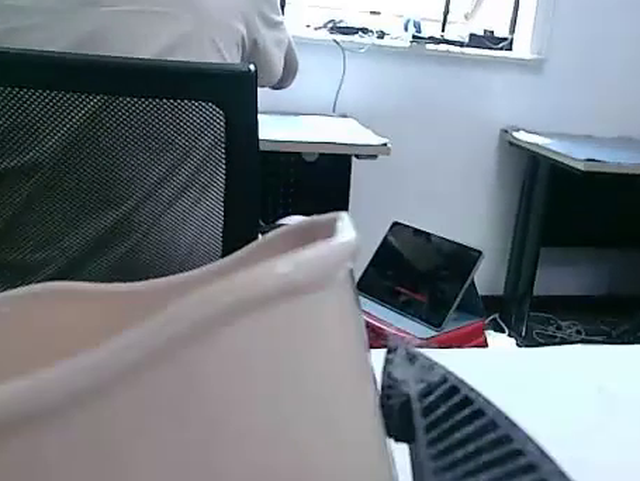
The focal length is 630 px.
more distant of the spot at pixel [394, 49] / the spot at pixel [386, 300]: the spot at pixel [394, 49]
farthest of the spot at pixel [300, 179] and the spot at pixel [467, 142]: the spot at pixel [467, 142]
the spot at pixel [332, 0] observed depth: 7.0 ft
